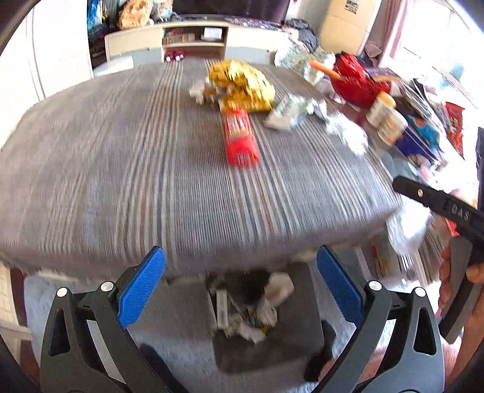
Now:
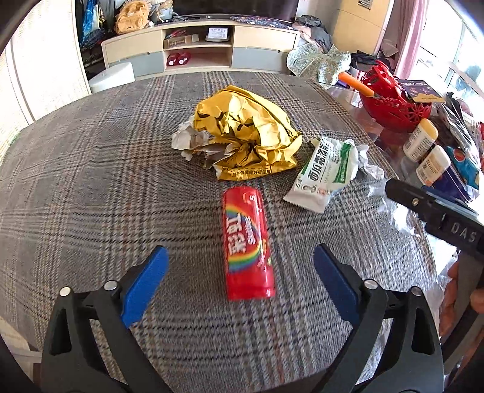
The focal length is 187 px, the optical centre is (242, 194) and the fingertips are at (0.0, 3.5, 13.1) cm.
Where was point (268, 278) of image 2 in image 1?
[255, 149]
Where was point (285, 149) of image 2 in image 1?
[262, 91]
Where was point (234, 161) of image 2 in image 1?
[232, 97]
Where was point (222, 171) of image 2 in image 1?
[224, 104]
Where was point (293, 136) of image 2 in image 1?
[267, 85]
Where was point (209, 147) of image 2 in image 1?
[216, 90]
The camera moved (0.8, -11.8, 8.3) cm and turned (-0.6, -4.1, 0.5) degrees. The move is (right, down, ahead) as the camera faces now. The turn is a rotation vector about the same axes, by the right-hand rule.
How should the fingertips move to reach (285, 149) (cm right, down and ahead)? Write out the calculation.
Match in image 1: (262, 91)
Lens distortion: too large to triangulate
Depth ~ 15.7 cm
Right of the camera ~ 3.7 cm
Down from the camera ~ -3.9 cm
From the fingertips = (right, down, depth) - fingertips = (3.7, -3.9, 15.7) - (0.0, 3.5, 13.1) = (3.7, -7.4, 2.6) cm
If I closed now, would that point be between the fingertips? no
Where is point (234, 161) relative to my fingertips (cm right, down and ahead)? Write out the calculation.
Match in image 1: (232, 97)
Lens distortion: too large to triangulate
Depth ~ 17.0 cm
Right of the camera = (x - centre x) * depth / focal length = (234 - 242) * 17.0 / 187 = -0.7 cm
Down from the camera = (y - centre y) * depth / focal length = (161 - 194) * 17.0 / 187 = -3.0 cm
From the fingertips = (right, down, depth) - fingertips = (-0.7, -3.0, 17.0) - (0.0, 3.5, 13.1) = (-0.7, -6.5, 3.9) cm
If I closed now, would that point be between the fingertips? no
